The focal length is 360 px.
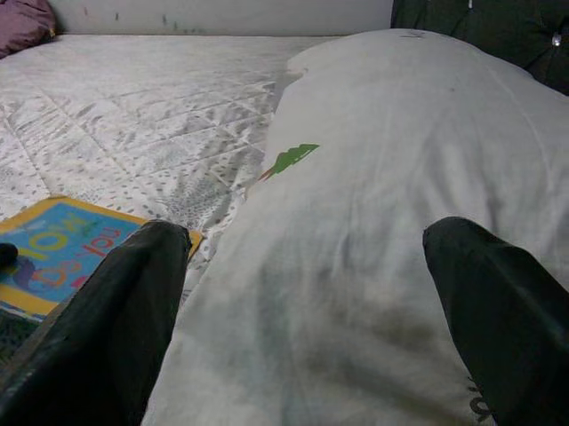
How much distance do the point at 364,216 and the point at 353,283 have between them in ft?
0.134

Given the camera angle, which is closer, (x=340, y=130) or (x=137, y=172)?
(x=340, y=130)

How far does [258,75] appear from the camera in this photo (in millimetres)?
914

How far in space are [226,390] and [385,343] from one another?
0.106 m

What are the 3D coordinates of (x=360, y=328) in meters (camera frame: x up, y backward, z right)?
(-0.069, -0.212, 0.044)

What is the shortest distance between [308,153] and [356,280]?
0.109m

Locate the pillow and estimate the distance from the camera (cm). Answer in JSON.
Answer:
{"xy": [400, 177], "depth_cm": 22.7}

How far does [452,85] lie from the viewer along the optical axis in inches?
11.43

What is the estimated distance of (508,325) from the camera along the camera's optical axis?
2.70 inches

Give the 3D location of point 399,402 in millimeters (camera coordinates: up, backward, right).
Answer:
(-117, -220, 70)

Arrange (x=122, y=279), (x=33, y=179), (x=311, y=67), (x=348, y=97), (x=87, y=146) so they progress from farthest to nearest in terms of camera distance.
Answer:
(x=87, y=146) → (x=33, y=179) → (x=311, y=67) → (x=348, y=97) → (x=122, y=279)

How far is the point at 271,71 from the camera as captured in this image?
0.950m

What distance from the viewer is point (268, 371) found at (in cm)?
22.6

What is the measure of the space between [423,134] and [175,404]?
0.805 ft

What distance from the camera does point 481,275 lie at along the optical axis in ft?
0.248

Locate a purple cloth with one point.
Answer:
(22, 18)

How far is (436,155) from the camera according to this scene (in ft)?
0.759

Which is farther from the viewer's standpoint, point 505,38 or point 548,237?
point 505,38

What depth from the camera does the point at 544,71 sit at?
437 mm
